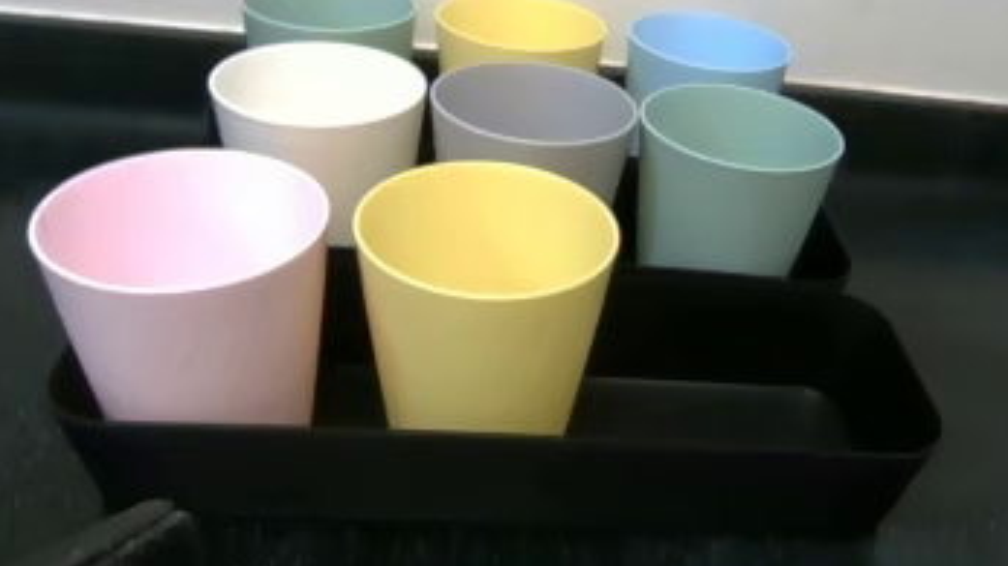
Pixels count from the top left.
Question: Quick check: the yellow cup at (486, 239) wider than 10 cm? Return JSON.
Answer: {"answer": false}

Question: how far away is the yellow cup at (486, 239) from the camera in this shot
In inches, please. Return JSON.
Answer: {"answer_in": 12.6}

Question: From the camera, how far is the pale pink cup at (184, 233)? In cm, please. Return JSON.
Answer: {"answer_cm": 29.1}

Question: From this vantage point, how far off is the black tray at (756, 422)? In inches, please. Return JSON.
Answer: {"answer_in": 14.1}

